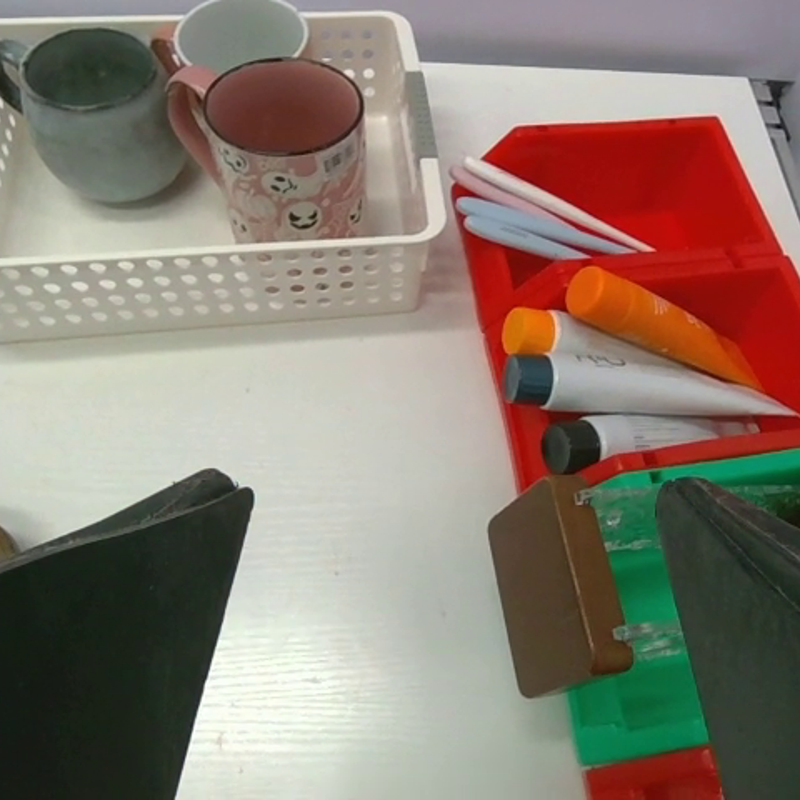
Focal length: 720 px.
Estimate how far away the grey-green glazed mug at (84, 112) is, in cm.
45.2
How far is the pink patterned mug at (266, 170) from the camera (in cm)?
40.8
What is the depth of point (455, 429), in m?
0.438
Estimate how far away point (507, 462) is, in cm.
43.0
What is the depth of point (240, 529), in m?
0.150
